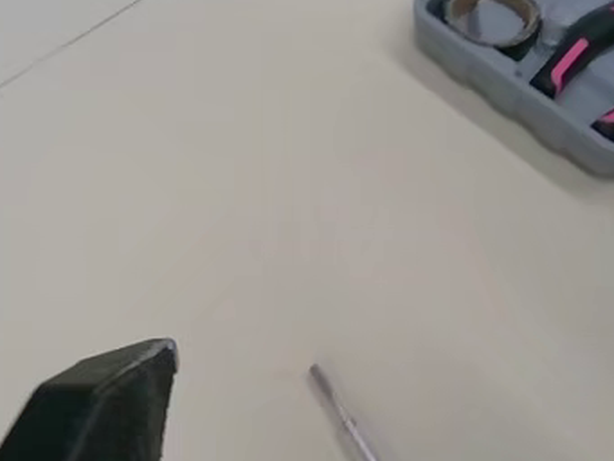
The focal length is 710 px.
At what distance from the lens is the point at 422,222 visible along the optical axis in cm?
26.7

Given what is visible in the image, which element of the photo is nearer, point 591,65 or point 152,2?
point 591,65

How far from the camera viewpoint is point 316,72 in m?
0.31

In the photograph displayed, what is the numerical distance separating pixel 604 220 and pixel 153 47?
20.5 cm

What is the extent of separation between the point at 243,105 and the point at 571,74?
135 millimetres

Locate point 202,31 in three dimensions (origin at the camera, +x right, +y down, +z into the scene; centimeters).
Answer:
(-4.6, -8.8, 32.8)

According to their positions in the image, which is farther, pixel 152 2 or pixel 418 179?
pixel 152 2

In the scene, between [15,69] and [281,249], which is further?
[15,69]

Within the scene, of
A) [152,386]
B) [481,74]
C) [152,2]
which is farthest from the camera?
[152,2]

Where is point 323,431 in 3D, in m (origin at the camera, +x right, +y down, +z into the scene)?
(0.005, 0.066, 0.229)

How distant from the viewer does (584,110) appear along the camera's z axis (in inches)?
11.13

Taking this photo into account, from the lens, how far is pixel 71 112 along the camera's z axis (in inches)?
12.07

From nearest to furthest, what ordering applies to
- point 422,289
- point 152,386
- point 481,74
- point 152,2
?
point 152,386, point 422,289, point 481,74, point 152,2

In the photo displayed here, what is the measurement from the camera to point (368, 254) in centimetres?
26.2

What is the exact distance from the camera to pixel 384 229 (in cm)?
26.7

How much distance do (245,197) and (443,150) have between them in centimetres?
8.1

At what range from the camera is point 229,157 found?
0.29 meters

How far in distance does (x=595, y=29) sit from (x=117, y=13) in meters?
0.21

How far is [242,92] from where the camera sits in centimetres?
30.6

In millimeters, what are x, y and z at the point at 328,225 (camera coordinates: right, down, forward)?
(8, -1, 269)

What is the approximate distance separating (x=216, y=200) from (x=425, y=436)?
0.392 feet

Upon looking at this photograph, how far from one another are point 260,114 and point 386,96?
5.3 centimetres

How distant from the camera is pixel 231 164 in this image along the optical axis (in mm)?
287
